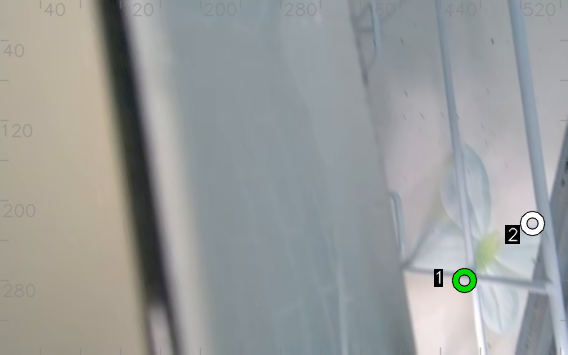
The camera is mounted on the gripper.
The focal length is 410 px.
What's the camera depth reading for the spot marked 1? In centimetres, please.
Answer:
26.0cm.
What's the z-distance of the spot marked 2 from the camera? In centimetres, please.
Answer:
26.8cm.
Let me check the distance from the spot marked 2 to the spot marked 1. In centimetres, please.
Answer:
6.2cm.
